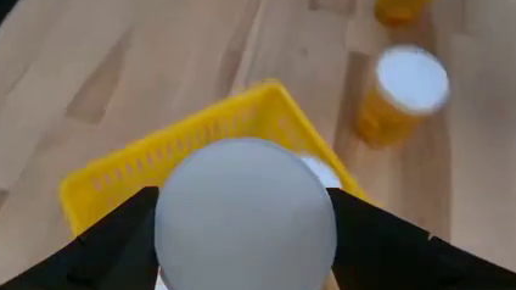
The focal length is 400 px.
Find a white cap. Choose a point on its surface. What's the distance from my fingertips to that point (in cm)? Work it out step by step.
Where the fingertips would meet: pixel (249, 202), depth ≈ 10.9 cm
White cap: pixel (413, 79), depth ≈ 25.2 cm
Forward = object depth − fingertip depth = 25.2 − 10.9 = 14.3 cm
Right of the fingertips ≈ 11.8 cm
Down from the fingertips ≈ -5.4 cm
Distance = √(forward² + right² + down²) = √(14.3² + 11.8² + (-5.4)²) = 19.3 cm
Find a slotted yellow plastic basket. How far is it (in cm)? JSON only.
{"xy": [261, 113], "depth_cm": 27.0}
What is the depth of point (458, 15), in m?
0.365
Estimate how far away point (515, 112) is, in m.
0.314
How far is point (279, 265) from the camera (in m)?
0.092
